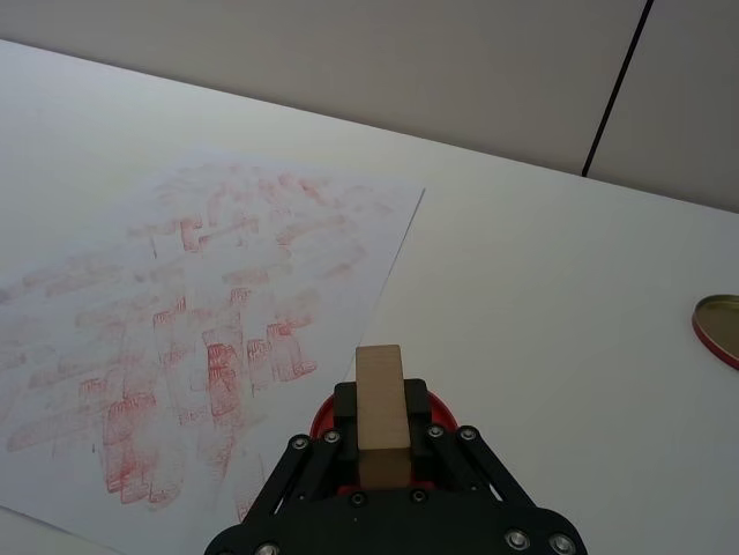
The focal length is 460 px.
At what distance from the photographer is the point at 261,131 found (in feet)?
1.394

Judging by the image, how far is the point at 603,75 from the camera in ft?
1.118

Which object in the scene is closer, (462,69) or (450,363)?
(450,363)

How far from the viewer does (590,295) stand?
10.97 inches

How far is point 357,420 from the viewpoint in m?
0.155

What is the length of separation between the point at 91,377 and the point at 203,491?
0.085 m

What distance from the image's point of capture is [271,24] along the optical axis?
0.433m

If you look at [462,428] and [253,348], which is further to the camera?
[253,348]

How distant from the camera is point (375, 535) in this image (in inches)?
3.88

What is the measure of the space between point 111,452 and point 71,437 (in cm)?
2.0

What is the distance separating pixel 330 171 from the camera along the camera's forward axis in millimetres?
376

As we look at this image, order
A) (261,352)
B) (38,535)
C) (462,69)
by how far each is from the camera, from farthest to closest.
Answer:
1. (462,69)
2. (261,352)
3. (38,535)

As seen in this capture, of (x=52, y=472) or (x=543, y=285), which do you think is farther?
(x=543, y=285)

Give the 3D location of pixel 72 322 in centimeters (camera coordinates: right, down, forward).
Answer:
(-15.8, 2.4, 24.2)

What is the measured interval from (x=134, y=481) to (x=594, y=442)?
200mm

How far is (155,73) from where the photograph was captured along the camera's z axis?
528 millimetres

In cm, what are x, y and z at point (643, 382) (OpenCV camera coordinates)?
(14.3, 5.4, 23.3)

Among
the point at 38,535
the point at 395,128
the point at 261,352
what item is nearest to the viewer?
the point at 38,535

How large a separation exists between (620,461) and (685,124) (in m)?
0.269

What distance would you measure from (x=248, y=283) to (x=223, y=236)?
0.052 m

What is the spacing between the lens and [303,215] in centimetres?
32.8

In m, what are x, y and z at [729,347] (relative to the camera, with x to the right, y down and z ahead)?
(0.200, 0.038, 0.248)

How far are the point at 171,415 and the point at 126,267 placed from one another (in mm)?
115
